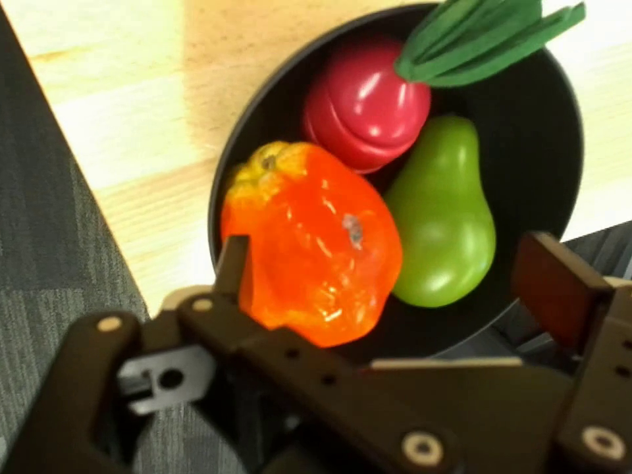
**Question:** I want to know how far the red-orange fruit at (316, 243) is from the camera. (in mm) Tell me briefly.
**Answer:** It's 175 millimeters away.

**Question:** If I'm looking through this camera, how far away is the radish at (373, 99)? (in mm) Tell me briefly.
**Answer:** Looks like 196 millimeters.

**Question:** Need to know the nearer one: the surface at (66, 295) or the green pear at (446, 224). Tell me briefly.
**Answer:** The green pear at (446, 224) is closer to the camera.

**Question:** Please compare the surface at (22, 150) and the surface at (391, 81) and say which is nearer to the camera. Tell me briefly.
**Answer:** Going with the surface at (391, 81).

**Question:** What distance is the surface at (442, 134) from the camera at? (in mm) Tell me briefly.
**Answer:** The camera is 244 millimeters from the surface at (442, 134).

